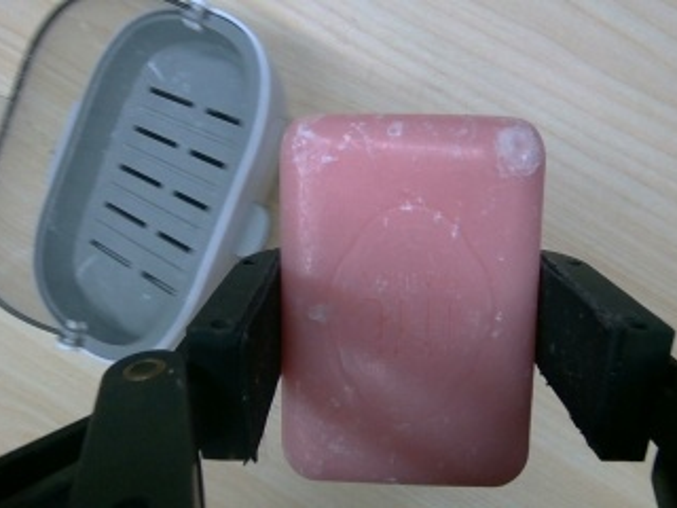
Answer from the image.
required jaw opening for the pink soap bar seen at x=413, y=189 (cm) ... 4.9
the pink soap bar seen at x=413, y=189 max extent (cm) ... 7.0
